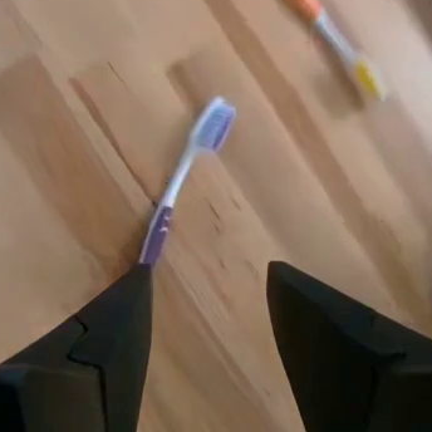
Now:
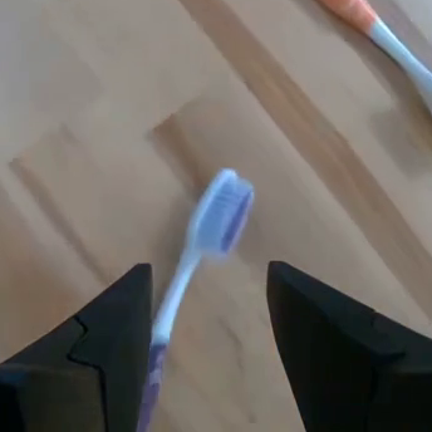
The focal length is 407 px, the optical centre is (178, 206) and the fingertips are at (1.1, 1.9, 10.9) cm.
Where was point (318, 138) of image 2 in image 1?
[277, 87]
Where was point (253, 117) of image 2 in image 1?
[236, 67]
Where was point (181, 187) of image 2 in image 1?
[185, 107]
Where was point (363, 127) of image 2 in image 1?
[306, 83]
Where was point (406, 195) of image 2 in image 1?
[329, 131]
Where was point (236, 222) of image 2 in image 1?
[222, 132]
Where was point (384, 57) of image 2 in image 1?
[323, 40]
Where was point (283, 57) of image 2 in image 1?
[258, 31]
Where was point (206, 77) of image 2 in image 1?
[206, 37]
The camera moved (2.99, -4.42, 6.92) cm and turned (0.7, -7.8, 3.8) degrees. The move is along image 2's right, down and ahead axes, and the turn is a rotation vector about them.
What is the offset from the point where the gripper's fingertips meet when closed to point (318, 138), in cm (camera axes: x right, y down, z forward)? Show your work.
In image 1: (277, 87)
Lens distortion: small
With the camera's turn undone = (277, 87) rotated by (-0.7, 7.8, -3.8) degrees = (329, 79)
Disparity in y = 79 − 138 = -59 px
Pixels from centre = 79 − 206 = -127 px
Depth = (focal length × move down − pixels from centre × move ahead) ÷ disparity = (407 × (-4.42) − (-127) × 6.92) ÷ (-59) = (-1798.94 − (-878.84)) ÷ (-59) = -920.1 ÷ (-59) = 15.6 cm
Right of the camera = (x − centre x) × depth ÷ focal length = (318 − 178) × 15.6 ÷ 407 = 5.4 cm
Down from the camera = (y − centre y) × depth ÷ focal length = (138 − 206) × 15.6 ÷ 407 = -2.6 cm
From the fingertips = (right, down, depth) − fingertips = (5.4, -2.6, 15.6) − (1.1, 1.9, 10.9) = (4.3, -4.5, 4.7) cm
Would the fingertips close on that exact spot? no
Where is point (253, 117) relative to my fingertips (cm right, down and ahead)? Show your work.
In image 1: (236, 67)
Lens distortion: small
With the camera's turn undone = (236, 67) rotated by (-0.7, 7.8, -3.8) degrees = (284, 63)
Disparity in y = 63 − 117 = -54 px
Pixels from centre = 63 − 206 = -143 px
Depth = (focal length × move down − pixels from centre × move ahead) ÷ disparity = (407 × (-4.42) − (-143) × 6.92) ÷ (-54) = (-1798.94 − (-989.56)) ÷ (-54) = -809.38 ÷ (-54) = 15.0 cm
Right of the camera = (x − centre x) × depth ÷ focal length = (253 − 178) × 15.0 ÷ 407 = 2.8 cm
Down from the camera = (y − centre y) × depth ÷ focal length = (117 − 206) × 15.0 ÷ 407 = -3.3 cm
From the fingertips = (right, down, depth) − fingertips = (2.8, -3.3, 15.0) − (1.1, 1.9, 10.9) = (1.7, -5.2, 4.1) cm
Would the fingertips close on that exact spot? no
